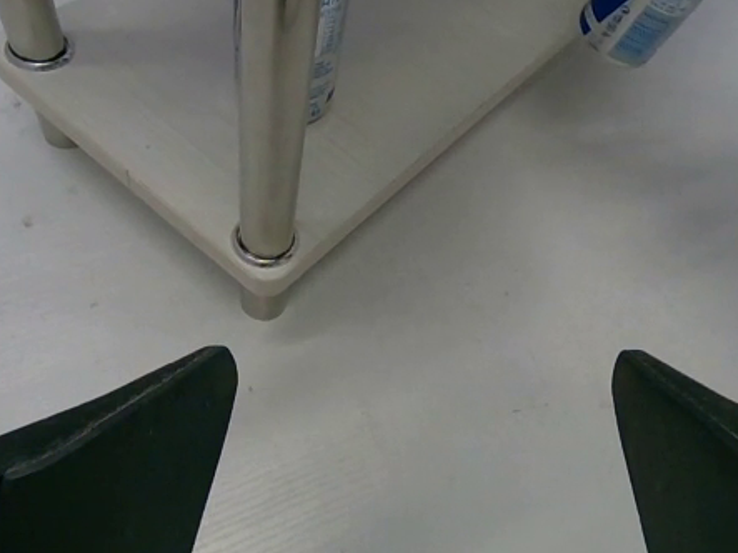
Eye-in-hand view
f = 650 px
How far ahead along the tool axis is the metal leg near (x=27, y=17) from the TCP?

19.0 centimeters

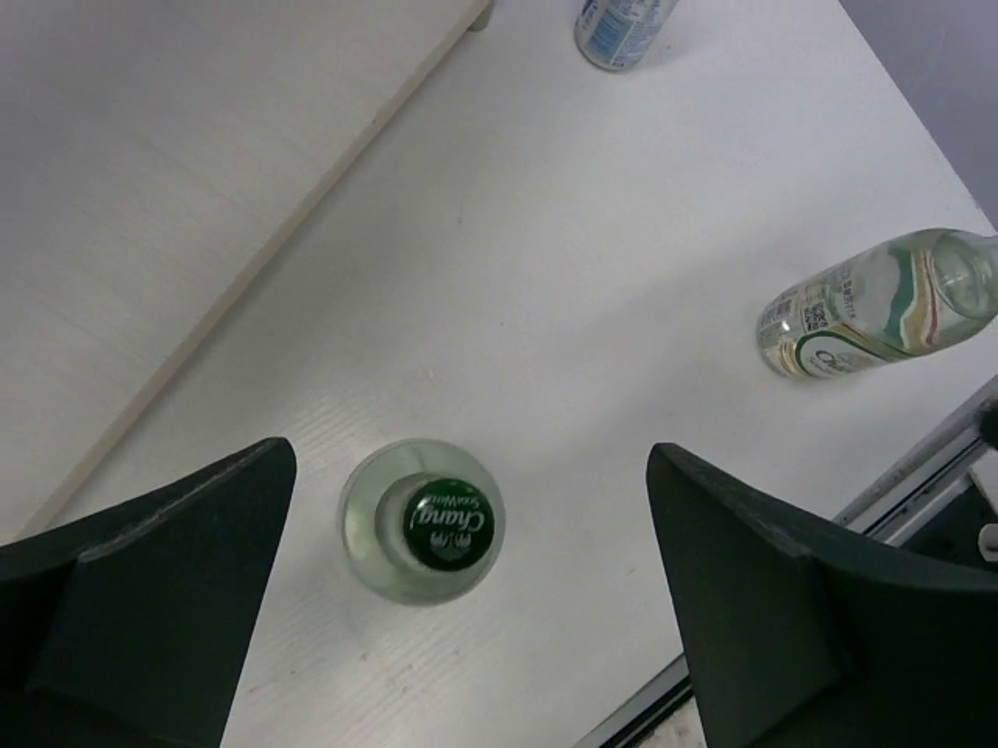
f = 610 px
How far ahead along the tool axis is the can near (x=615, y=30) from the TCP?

33.6 centimeters

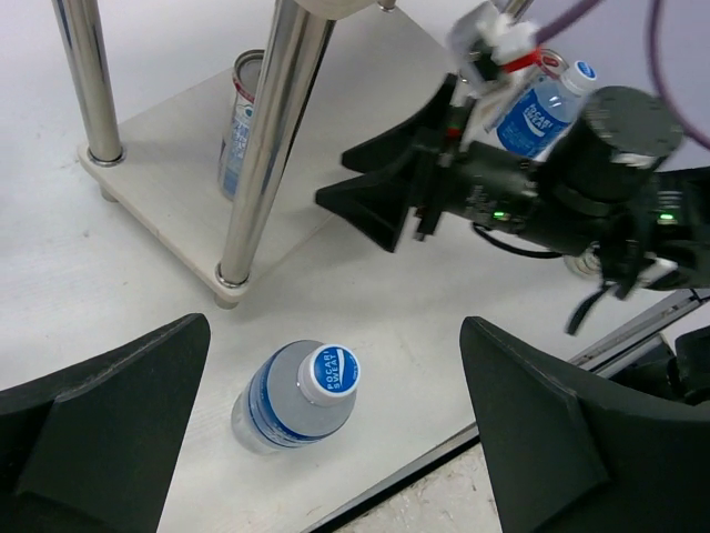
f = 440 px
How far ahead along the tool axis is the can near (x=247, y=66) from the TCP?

22.2 centimeters

